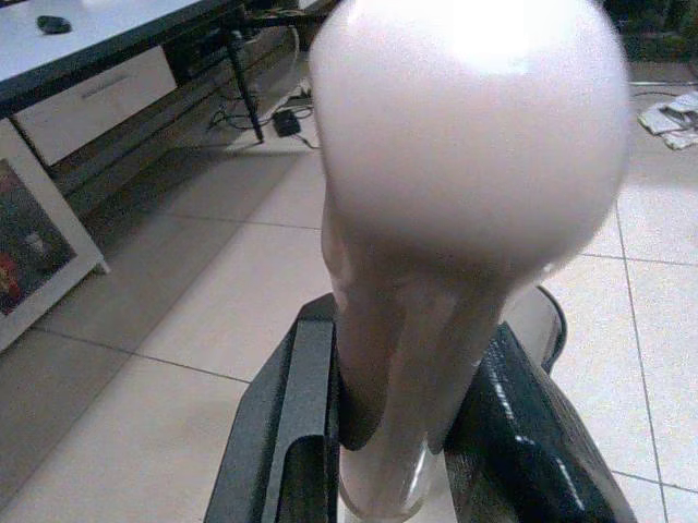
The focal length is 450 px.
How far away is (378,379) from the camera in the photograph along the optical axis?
0.062 meters

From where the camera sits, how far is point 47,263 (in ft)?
3.553

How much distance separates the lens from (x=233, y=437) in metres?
0.062

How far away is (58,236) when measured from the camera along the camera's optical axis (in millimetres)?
1093

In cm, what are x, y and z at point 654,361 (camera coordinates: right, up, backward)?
(55.5, -17.9, -80.9)

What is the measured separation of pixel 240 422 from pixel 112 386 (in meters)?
1.029

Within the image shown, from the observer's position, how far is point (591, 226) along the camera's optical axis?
6.3 cm

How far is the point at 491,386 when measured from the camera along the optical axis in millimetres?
62

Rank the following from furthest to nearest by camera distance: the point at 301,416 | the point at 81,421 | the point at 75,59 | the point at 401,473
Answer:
the point at 81,421
the point at 75,59
the point at 401,473
the point at 301,416

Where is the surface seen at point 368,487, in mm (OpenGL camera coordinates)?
(3, -46, -91)

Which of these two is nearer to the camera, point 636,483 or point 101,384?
point 636,483

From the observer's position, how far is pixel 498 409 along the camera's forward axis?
2.35 inches

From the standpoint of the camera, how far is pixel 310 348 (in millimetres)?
67

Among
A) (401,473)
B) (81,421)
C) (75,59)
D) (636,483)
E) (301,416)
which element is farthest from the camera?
(81,421)

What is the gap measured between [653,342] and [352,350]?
97.0 cm

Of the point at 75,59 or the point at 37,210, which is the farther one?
the point at 37,210

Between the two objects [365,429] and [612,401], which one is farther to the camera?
[612,401]

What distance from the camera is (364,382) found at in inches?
2.52

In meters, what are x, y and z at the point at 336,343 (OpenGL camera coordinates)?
(-0.003, -0.012, -0.068)

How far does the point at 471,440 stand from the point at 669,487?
829 mm

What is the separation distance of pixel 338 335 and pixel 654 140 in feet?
5.066

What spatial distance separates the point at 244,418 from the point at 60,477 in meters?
0.989

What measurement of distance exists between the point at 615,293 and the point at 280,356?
3.353 ft
